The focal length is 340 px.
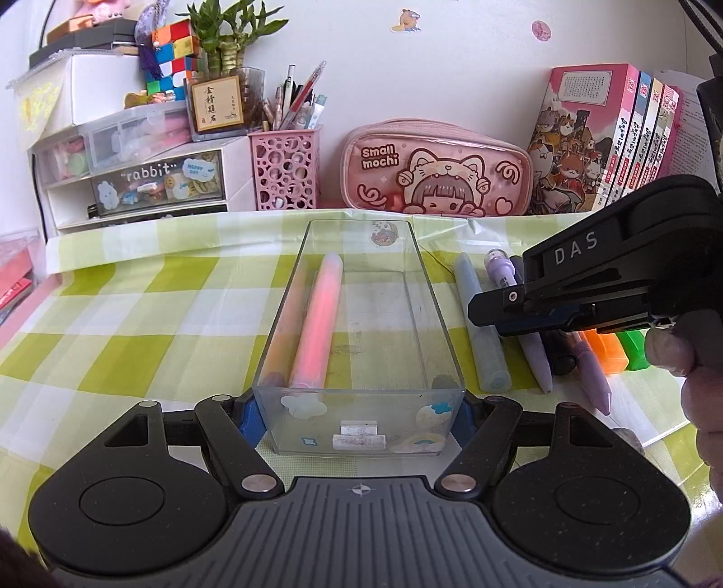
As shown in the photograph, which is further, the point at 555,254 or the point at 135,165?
the point at 135,165

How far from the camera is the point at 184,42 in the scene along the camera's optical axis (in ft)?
0.837

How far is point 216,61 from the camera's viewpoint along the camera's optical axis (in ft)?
0.910

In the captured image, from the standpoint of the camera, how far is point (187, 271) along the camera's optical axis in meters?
0.266

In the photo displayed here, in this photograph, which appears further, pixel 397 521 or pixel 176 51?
pixel 176 51

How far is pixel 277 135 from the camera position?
1.062 ft

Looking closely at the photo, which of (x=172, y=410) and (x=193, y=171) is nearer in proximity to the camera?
(x=172, y=410)

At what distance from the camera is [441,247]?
1.008 feet

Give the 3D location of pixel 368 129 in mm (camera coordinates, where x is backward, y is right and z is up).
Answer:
(-313, 7, 181)

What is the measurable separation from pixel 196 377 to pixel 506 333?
0.175m

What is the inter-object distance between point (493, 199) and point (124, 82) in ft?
1.435

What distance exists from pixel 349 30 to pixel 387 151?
0.185m

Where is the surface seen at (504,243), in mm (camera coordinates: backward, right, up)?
(-321, 148, 64)

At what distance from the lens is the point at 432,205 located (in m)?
0.355

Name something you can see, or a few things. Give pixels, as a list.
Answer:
- clear tray (434, 312)

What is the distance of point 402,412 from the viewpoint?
0.392ft

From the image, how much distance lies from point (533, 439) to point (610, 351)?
5.14 inches

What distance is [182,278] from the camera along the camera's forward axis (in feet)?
0.839
